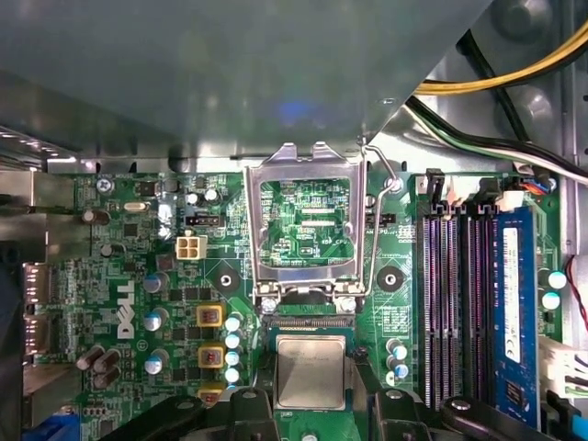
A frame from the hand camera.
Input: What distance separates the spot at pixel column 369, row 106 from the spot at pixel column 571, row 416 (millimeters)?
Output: 151
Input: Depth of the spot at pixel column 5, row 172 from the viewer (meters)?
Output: 0.138
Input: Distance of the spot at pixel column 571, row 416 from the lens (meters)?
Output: 0.147
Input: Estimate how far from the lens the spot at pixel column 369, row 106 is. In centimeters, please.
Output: 10.5
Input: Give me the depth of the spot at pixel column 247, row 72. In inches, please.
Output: 3.3
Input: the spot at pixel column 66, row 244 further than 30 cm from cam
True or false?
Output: false
